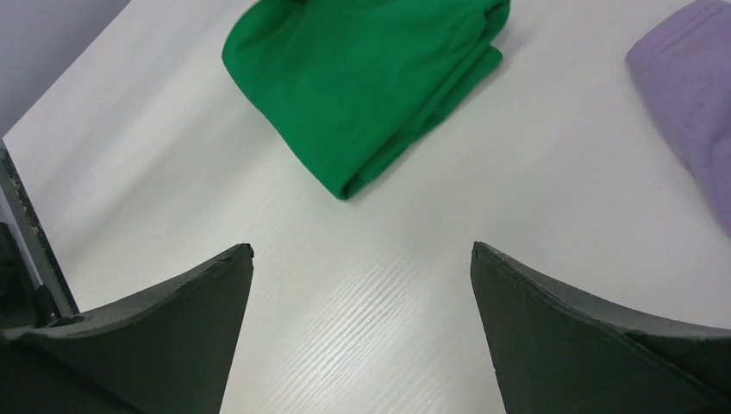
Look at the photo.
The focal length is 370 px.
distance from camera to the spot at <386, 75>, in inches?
about 13.1in
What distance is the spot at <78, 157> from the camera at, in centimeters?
about 49.3cm
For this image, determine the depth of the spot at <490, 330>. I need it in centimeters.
about 12.6cm
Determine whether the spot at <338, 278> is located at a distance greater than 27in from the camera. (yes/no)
no
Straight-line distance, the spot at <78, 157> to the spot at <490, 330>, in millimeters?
about 572mm
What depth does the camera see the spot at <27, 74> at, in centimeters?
about 59.9cm
